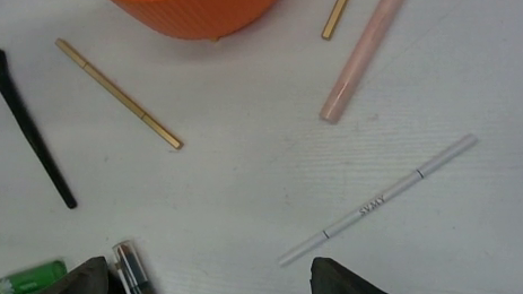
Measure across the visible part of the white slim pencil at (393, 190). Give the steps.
Real span ~ 15.3 cm
Endpoints: (280, 264), (475, 137)
Span in pixels = sqrt((475 - 280)**2 + (264 - 137)**2) = 233 px
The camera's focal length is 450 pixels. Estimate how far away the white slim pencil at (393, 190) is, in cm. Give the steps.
Depth = focal length * real span / span in pixels = 450 * 15.3 / 233 = 29.5 cm
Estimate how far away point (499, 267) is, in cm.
27.8
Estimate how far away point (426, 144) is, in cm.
29.2
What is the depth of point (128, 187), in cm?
36.6
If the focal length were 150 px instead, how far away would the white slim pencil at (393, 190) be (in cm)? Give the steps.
Depth = focal length * real span / span in pixels = 150 * 15.3 / 233 = 9.8 cm
